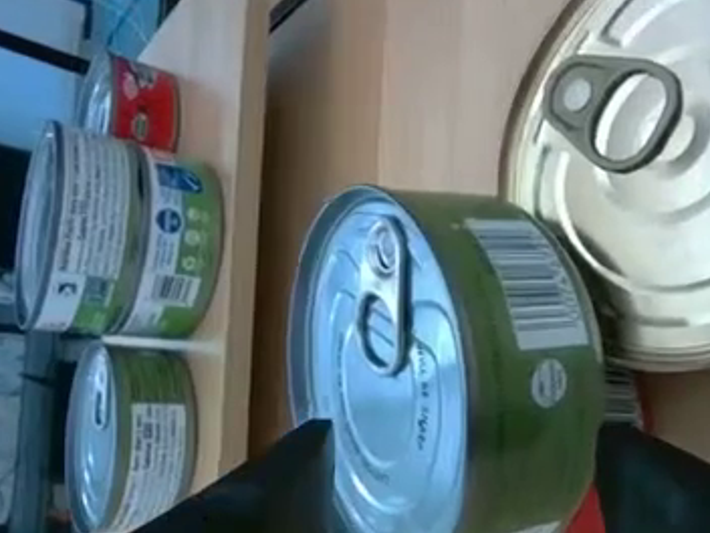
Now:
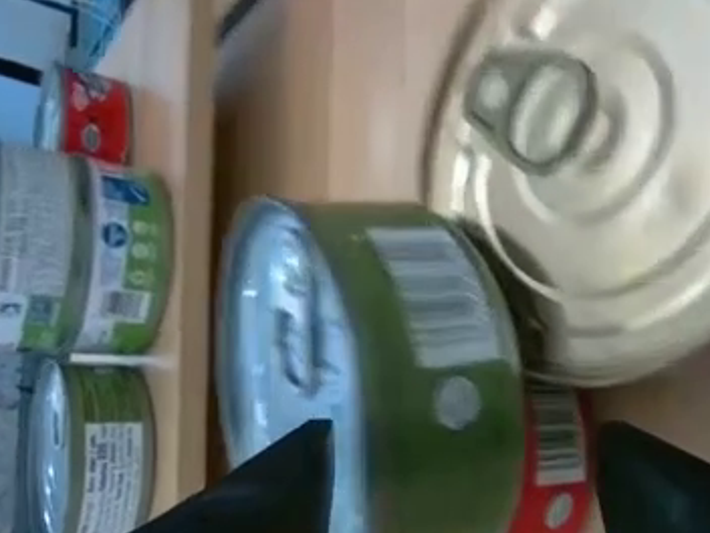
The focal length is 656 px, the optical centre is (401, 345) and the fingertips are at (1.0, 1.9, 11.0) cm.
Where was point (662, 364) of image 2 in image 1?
out of view
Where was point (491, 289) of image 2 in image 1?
[575, 279]
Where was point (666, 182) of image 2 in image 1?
out of view
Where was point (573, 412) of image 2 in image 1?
[632, 401]
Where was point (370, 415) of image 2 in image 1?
[471, 391]
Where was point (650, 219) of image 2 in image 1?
out of view
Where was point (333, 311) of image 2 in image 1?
[432, 294]
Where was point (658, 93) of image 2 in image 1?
out of view
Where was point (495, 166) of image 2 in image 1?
[574, 164]
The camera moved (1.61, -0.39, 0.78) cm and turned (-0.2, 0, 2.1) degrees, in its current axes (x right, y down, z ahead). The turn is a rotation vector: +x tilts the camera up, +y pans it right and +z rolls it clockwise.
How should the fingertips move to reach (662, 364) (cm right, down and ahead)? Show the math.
Match in image 1: out of view, so can't triangulate
Estimated depth ~ 9.4 cm
Right of the camera = (x - centre x) * depth / focal length = (662 - 401) * 9.4 / 656 = 3.7 cm
Down from the camera = (y - centre y) * depth / focal length = (364 - 345) * 9.4 / 656 = 0.3 cm
From the fingertips = (right, down, depth) - fingertips = (3.7, 0.3, 9.4) - (1.0, 1.9, 11.0) = (2.7, -1.6, -1.6) cm
Between the fingers? no
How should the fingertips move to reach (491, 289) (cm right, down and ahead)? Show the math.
Match in image 1: (575, 279)
Lens distortion: small
Without the rotation = (575, 279) rotated by (0.2, 0, -2.1) degrees = (572, 270)
Shift in x = 572 - 491 = 81 px
Pixels from centre = 572 - 401 = 171 px
Depth = (focal length * move right - pixels from centre * move ahead) / shift = (656 * 1.61 - 171 * 0.78) / 81 = (1056.16 - 133.38) / 81 = 922.78 / 81 = 11.4 cm
Right of the camera = (x - centre x) * depth / focal length = (491 - 401) * 11.4 / 656 = 1.6 cm
Down from the camera = (y - centre y) * depth / focal length = (289 - 345) * 11.4 / 656 = -1.0 cm
From the fingertips = (right, down, depth) - fingertips = (1.6, -1.0, 11.4) - (1.0, 1.9, 11.0) = (0.6, -2.9, 0.4) cm
Between the fingers? no
